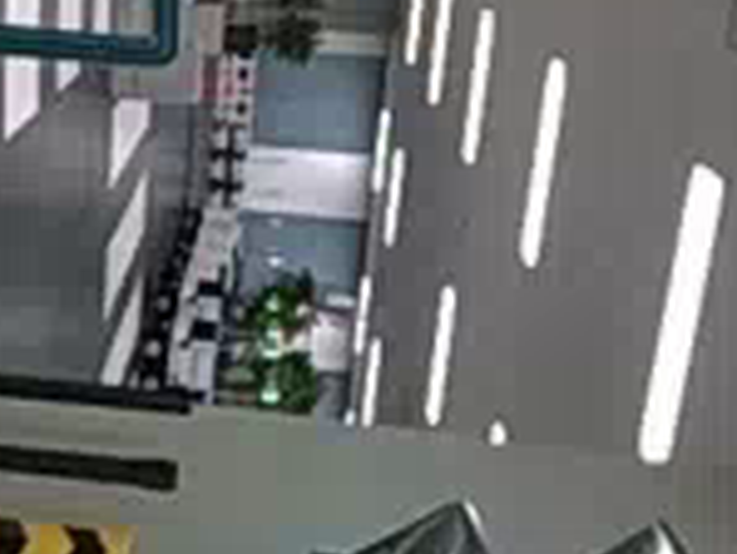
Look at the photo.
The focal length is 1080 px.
> Please report the distance between the lens and the surface at <477, 136>. Use centimeters. Roughly is fine.
~849 cm
> Estimate depth: the surface at <645, 76>. Use centimeters. Roughly is fine.
~512 cm
> Report the point-to-point distance between the surface at <249, 145> and the surface at <581, 81>. Use centimeters. Roughly is fine.
~712 cm
> In terms of depth, which comes first from the camera: the surface at <244, 373> or the surface at <581, 81>?
the surface at <581, 81>
